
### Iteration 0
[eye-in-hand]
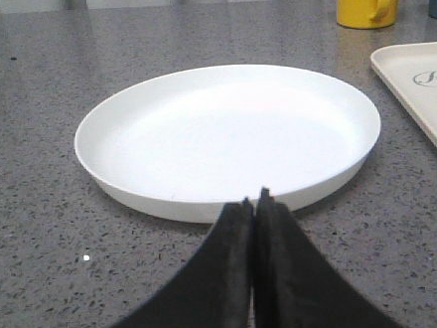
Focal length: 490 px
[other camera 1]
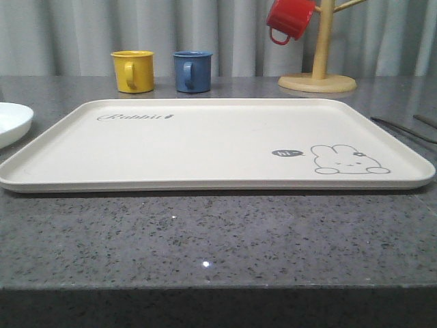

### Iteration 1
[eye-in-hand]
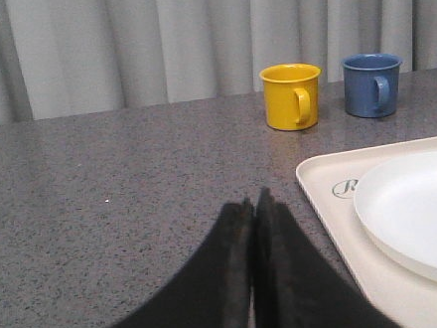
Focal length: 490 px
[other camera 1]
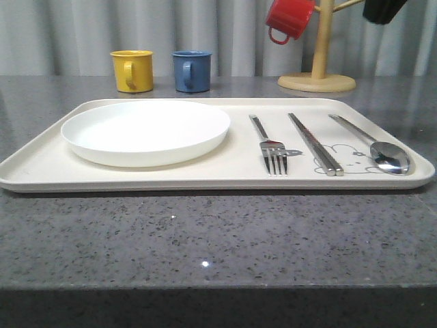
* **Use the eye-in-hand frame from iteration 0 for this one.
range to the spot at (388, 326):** 6.9 cm
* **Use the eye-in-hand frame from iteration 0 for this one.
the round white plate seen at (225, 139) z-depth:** 32.4 cm
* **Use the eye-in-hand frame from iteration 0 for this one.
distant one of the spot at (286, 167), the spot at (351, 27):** The spot at (351, 27)
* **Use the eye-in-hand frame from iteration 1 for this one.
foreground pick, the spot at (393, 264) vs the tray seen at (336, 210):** The spot at (393, 264)
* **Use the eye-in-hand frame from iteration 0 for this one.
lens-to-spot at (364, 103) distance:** 31.0 cm
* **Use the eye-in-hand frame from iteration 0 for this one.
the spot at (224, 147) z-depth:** 31.4 cm
